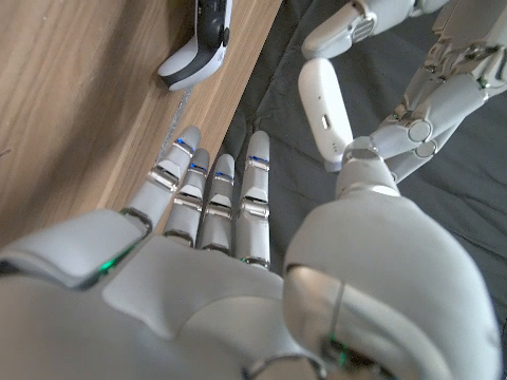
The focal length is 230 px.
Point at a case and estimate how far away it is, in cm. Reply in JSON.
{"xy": [323, 109], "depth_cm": 13.3}
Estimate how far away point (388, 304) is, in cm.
4.5
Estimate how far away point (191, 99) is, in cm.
35.9
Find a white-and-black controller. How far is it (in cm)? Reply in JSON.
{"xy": [199, 43], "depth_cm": 25.5}
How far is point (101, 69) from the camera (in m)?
0.194
